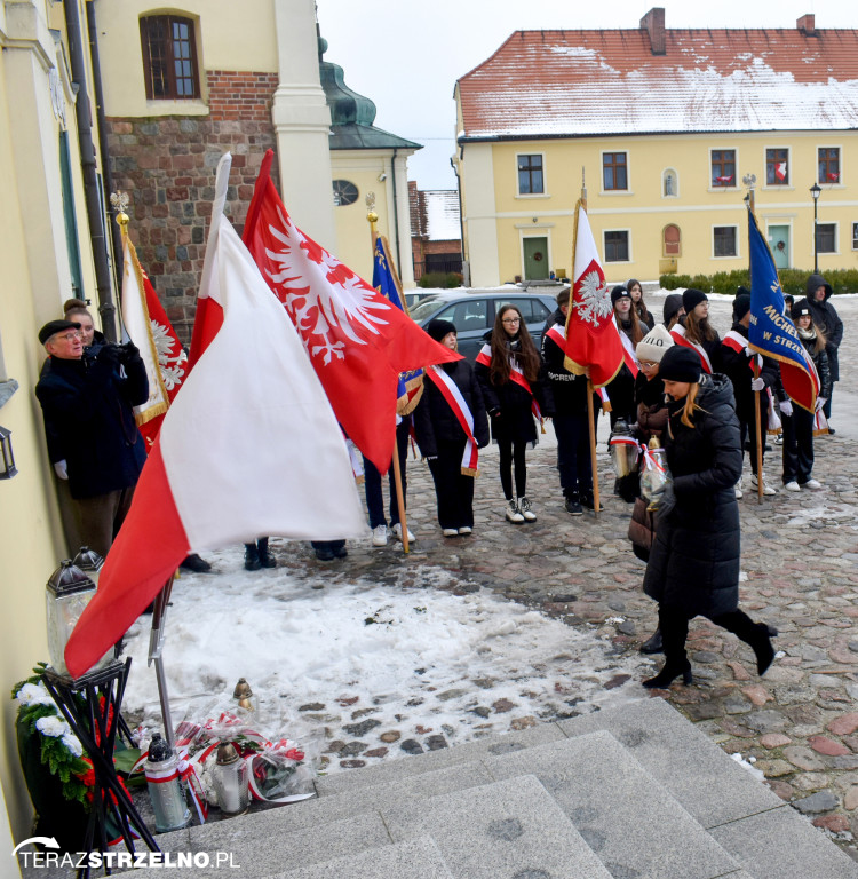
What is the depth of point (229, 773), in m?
3.791
